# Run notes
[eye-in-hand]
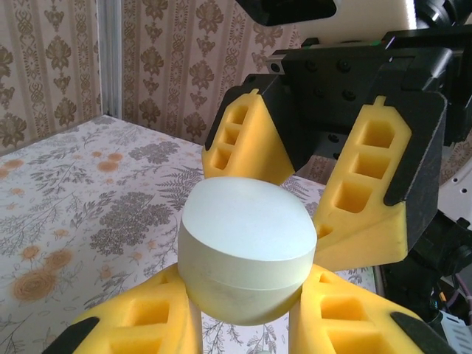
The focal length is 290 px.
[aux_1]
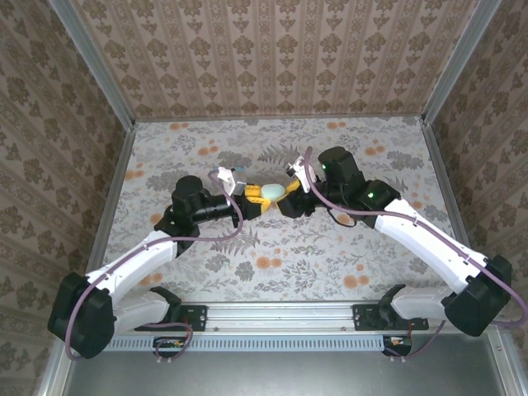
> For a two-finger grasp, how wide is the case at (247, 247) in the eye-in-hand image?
About 3.6 cm.
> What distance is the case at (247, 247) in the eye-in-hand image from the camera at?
6.7 cm, roughly.
